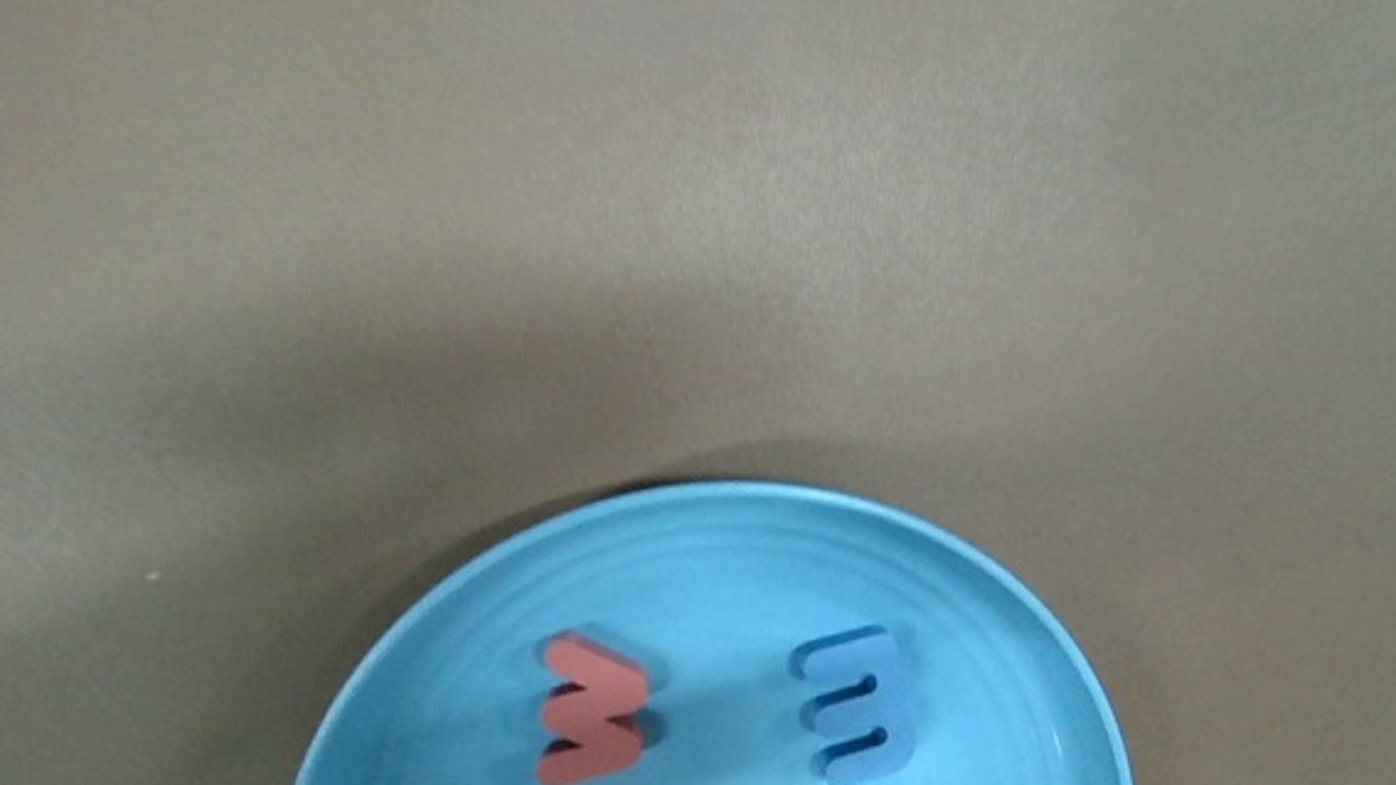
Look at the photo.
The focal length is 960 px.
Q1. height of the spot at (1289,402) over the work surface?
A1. Its height is 0 mm.

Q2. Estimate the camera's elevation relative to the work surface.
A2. The camera is at 223 mm.

